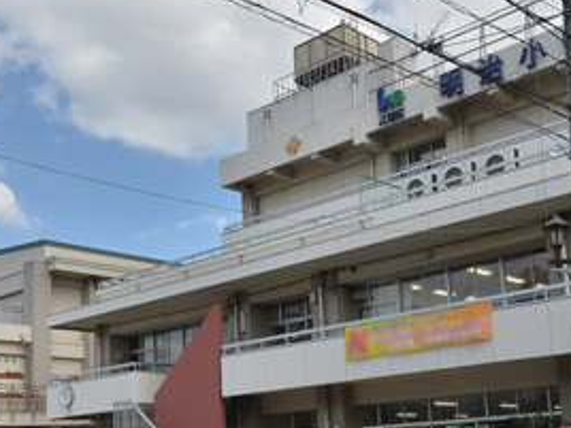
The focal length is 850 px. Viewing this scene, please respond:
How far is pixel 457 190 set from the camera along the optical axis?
24969 millimetres

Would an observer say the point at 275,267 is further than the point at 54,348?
No

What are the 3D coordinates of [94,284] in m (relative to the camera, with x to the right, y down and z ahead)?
(-10.75, 4.01, 48.06)

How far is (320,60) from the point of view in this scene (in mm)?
39819

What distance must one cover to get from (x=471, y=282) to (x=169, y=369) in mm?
12626

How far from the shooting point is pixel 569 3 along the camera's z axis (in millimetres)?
12686

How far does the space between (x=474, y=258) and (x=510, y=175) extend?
298 cm

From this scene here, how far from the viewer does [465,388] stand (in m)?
24.4

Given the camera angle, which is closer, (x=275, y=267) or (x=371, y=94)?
(x=275, y=267)

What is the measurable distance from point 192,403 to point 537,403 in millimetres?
11364

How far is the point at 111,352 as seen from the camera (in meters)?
36.4

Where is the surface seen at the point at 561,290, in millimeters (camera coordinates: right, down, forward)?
(6938, 1933, 21159)

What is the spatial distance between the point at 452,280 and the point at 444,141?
829cm

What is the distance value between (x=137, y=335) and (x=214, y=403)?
9.86 meters

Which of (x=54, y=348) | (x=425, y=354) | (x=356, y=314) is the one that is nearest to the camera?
(x=425, y=354)

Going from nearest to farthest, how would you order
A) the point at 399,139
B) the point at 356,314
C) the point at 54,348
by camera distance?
1. the point at 356,314
2. the point at 399,139
3. the point at 54,348

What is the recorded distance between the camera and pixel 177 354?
33850 millimetres

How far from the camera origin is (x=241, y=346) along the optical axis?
27931mm

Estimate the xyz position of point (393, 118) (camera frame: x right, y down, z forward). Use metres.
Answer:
(4.09, -3.57, 32.79)

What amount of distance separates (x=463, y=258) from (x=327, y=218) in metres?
4.94

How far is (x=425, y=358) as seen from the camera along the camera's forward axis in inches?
900

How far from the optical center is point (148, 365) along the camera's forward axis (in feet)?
112

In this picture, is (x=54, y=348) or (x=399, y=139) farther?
(x=54, y=348)
